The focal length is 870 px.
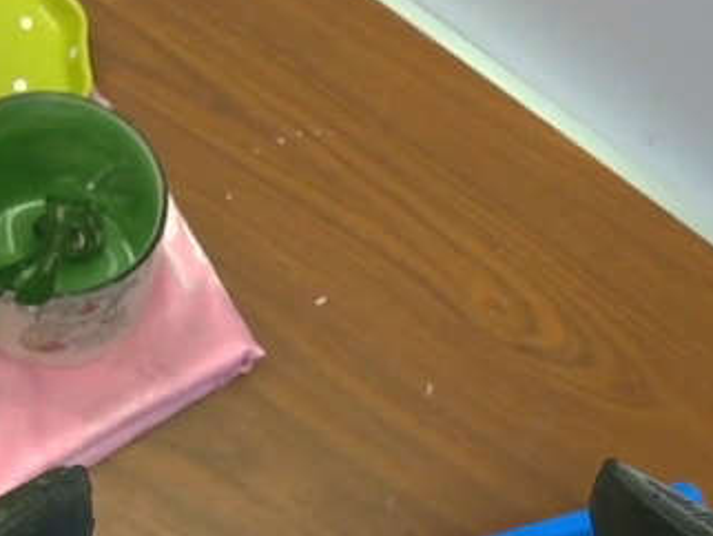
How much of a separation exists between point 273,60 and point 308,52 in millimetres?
28

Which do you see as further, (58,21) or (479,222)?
(479,222)

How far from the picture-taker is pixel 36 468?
43.7 cm

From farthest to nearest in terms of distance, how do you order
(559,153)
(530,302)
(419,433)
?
(559,153) > (530,302) > (419,433)

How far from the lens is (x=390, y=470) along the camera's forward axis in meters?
0.507

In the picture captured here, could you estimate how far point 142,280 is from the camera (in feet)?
1.347

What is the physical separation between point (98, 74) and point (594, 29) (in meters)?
0.332

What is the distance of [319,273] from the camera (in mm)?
544

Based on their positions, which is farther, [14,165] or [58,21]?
[58,21]

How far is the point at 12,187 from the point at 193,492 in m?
0.186

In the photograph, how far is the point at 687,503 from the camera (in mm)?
116

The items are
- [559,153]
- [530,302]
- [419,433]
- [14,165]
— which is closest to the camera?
[14,165]

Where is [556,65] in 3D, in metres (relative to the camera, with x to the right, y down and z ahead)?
(0.145, -0.145, 0.652)

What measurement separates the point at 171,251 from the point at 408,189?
16.8 cm

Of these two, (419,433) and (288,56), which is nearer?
(419,433)

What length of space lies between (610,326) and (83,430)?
0.351 metres

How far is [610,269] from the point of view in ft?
2.019

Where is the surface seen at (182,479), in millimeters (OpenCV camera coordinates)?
(-96, 116, 469)

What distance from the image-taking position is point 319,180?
57.1 centimetres

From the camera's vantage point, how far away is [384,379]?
20.83 inches

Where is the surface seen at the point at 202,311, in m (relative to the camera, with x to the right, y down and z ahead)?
(-0.088, 0.025, 0.500)

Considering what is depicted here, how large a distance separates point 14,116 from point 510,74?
0.373 metres

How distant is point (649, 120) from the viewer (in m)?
0.652
